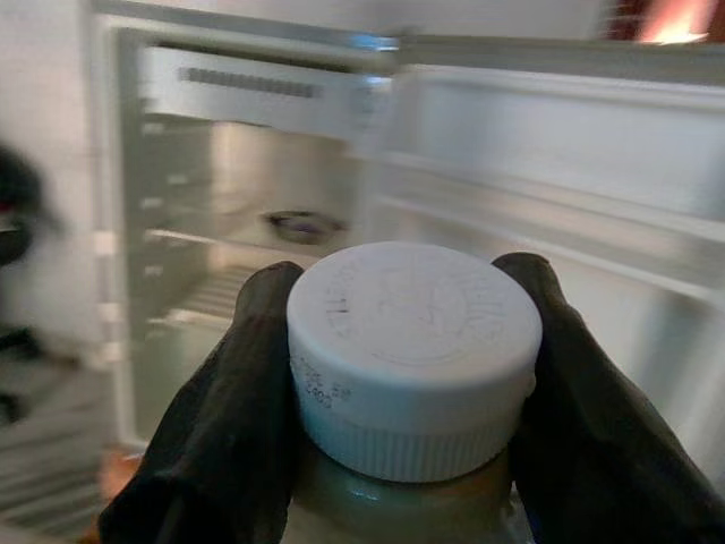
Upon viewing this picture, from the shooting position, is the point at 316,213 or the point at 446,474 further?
the point at 316,213

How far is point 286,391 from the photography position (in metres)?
0.063

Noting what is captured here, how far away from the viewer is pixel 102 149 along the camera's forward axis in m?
0.621

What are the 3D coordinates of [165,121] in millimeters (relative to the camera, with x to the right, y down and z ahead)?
(-314, -234, 736)

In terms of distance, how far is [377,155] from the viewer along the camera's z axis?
18.10 inches

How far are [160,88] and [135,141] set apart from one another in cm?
8.9

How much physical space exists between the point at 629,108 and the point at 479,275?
407mm

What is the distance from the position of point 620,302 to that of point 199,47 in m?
0.636

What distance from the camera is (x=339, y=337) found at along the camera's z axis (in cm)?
6.1

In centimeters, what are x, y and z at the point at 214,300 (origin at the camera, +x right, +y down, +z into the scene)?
(-27.7, 6.5, 86.9)

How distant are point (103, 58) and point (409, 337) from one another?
27.44 inches

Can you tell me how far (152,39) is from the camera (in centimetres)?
64.9

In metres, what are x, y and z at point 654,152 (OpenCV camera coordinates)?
(0.250, -0.097, 0.386)

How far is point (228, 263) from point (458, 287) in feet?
3.201

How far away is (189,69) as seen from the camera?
67.4 centimetres

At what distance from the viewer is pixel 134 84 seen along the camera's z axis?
652mm

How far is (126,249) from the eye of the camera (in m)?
0.701

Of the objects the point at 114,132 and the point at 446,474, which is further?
the point at 114,132

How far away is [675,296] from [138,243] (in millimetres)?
711

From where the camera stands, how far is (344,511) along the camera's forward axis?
0.067 meters

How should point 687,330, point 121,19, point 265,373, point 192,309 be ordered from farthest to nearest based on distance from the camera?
1. point 192,309
2. point 121,19
3. point 687,330
4. point 265,373

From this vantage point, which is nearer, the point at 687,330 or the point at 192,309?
the point at 687,330

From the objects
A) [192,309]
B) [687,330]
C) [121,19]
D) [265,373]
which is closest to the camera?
[265,373]
